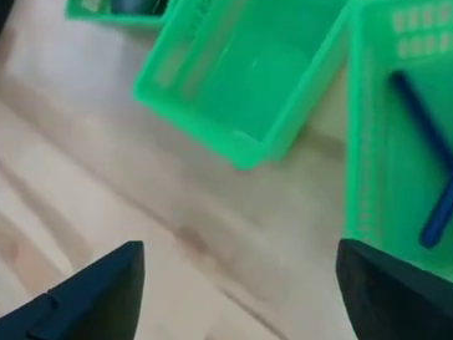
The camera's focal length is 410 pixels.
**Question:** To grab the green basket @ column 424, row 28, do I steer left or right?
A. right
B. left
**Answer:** A

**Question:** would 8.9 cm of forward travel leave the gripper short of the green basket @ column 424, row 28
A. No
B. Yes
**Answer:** B

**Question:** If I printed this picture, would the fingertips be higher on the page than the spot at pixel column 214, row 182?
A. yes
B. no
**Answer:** B

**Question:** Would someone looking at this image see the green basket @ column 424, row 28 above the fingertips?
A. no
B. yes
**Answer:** B

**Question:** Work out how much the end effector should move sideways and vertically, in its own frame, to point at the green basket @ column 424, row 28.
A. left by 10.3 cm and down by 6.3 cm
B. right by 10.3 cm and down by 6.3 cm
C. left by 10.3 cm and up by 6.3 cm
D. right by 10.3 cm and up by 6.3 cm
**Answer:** D

